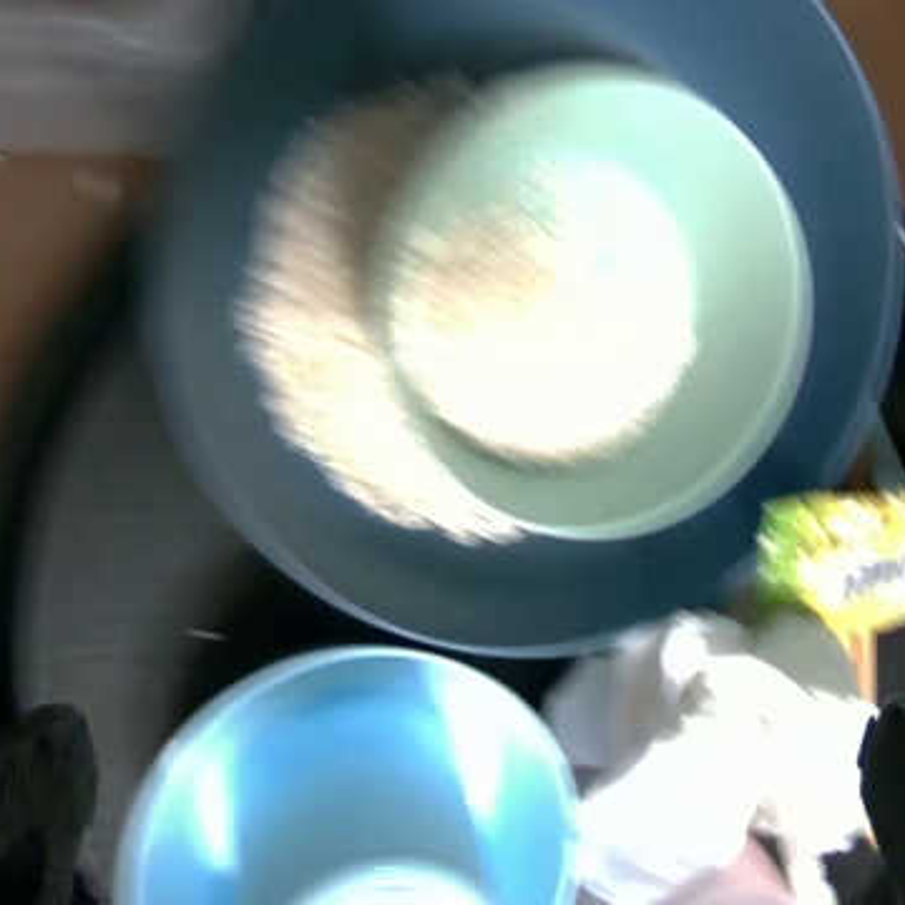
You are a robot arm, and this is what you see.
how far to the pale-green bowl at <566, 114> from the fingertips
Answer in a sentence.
The gap from the gripper tips to the pale-green bowl at <566, 114> is around 17.2 centimetres.
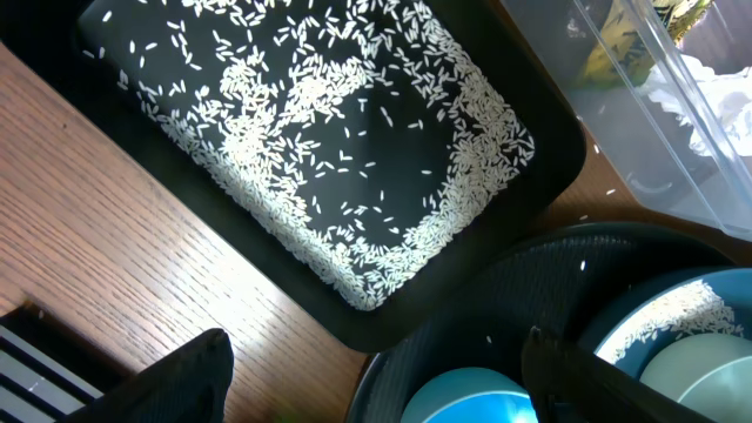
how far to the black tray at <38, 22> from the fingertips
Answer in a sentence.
The gap from the gripper tips to the black tray at <38, 22> is around 24.0 centimetres.
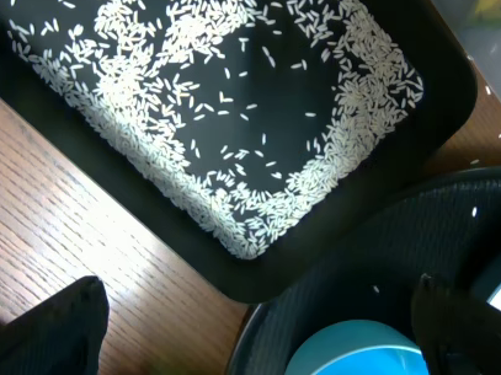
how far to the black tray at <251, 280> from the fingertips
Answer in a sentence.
The gap from the gripper tips to the black tray at <251, 280> is around 15.5 centimetres.
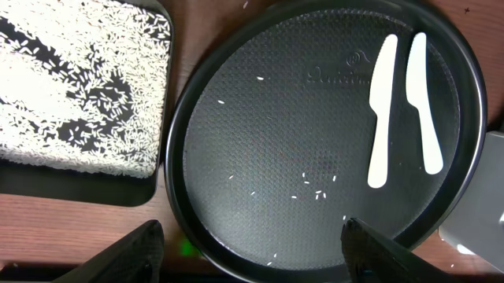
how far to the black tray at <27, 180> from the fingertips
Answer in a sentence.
The gap from the gripper tips to the black tray at <27, 180> is around 26.2 centimetres.
